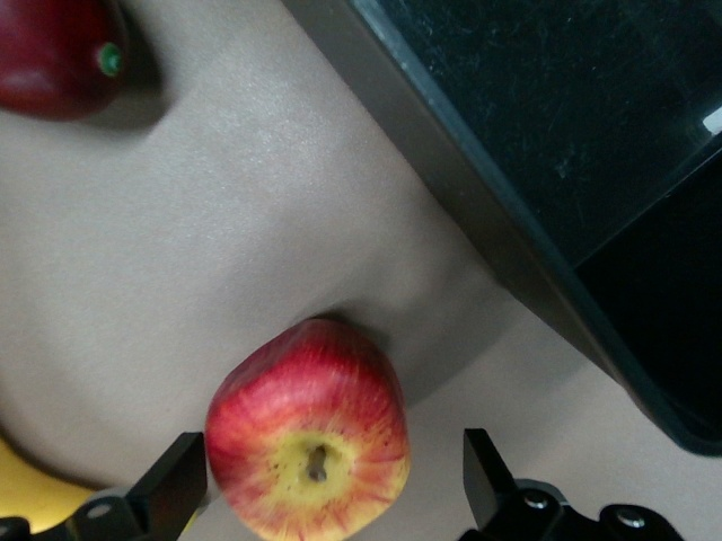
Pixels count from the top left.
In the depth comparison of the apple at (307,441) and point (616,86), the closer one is the apple at (307,441).
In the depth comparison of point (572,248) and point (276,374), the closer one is point (276,374).
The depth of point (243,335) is 186 millimetres.
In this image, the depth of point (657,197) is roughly 187 millimetres.
